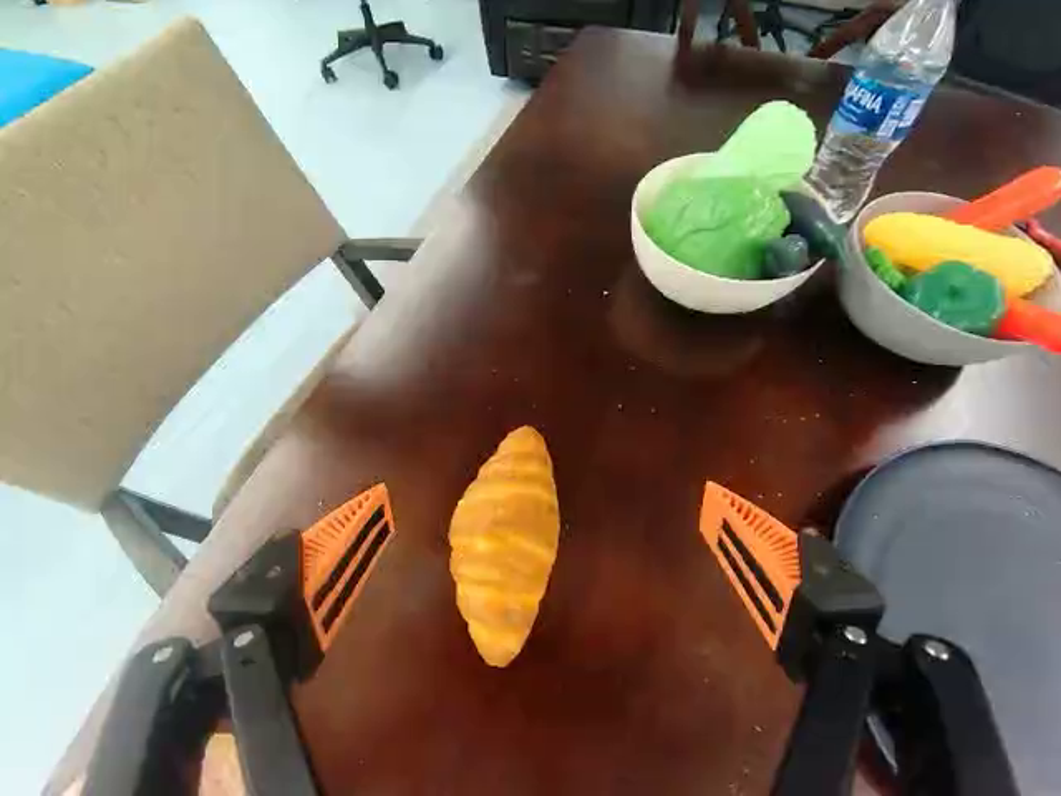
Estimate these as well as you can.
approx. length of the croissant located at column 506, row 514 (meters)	0.13
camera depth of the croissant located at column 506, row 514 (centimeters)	23
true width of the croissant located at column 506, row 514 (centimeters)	6
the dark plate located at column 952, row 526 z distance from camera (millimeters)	261
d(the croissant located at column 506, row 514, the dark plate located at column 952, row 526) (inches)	12
